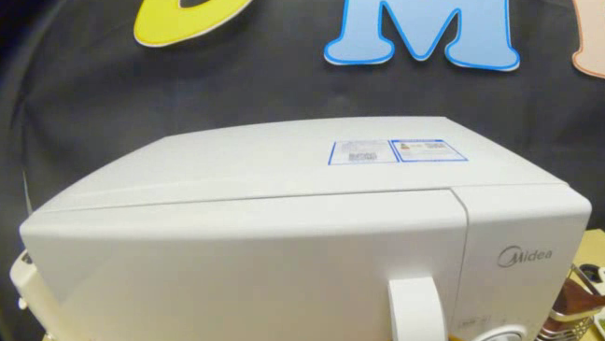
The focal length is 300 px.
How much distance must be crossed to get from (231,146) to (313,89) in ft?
0.92

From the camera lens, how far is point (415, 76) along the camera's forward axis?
1.542 feet

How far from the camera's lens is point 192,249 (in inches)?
5.30

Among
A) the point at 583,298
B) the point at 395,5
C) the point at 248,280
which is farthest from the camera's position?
the point at 395,5

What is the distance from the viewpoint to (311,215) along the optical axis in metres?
0.13

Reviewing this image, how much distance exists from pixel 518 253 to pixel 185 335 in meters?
0.21

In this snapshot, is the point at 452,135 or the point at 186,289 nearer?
the point at 186,289

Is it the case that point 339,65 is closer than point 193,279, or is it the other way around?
point 193,279

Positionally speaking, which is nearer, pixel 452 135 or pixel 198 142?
pixel 452 135

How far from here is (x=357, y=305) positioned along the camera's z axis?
5.16 inches

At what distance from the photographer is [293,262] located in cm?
12.7

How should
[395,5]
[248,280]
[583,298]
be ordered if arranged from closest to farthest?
1. [248,280]
2. [583,298]
3. [395,5]

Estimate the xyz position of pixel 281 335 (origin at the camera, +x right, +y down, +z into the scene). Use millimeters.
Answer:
(-20, 103, 148)

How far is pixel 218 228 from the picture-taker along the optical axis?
13.1 cm

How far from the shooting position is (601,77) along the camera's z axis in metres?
0.36

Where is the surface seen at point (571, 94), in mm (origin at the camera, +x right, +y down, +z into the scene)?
(501, -202, 396)

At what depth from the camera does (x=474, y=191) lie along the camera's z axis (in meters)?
0.12

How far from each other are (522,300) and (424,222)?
0.300 ft

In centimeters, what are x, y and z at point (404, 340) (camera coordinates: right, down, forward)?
(3.6, 7.8, 9.7)

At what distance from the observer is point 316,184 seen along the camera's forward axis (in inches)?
6.09

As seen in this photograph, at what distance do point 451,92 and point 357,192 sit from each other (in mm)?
432

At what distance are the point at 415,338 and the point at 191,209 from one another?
12.5cm

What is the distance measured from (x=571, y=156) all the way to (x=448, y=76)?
0.32 metres
